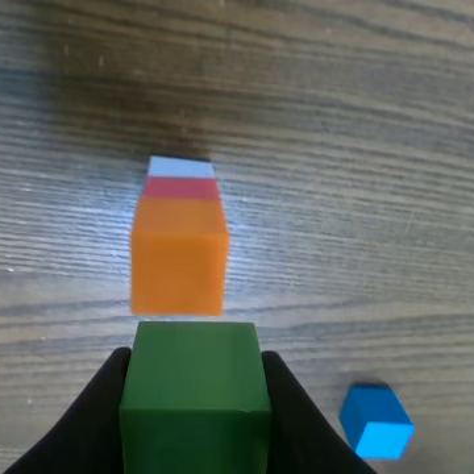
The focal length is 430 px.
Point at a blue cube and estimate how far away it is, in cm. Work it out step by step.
Position in the image: (374, 419)
Opposite edges: (341, 422), (411, 422)
Size in pixels = 411 − 341 = 70 px
Real size ≈ 3.6 cm
Depth = focal length × real size ÷ size in pixels = 430 × 3.6 ÷ 70 = 22.1 cm
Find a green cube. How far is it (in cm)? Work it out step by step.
Position in the image: (196, 402)
Opposite edges: (123, 397), (267, 397)
Size in pixels = 267 − 123 = 144 px
Real size ≈ 2.7 cm
Depth = focal length × real size ÷ size in pixels = 430 × 2.7 ÷ 144 = 8.1 cm
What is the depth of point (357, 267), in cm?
20.8
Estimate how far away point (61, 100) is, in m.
0.169
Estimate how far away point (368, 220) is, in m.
0.197
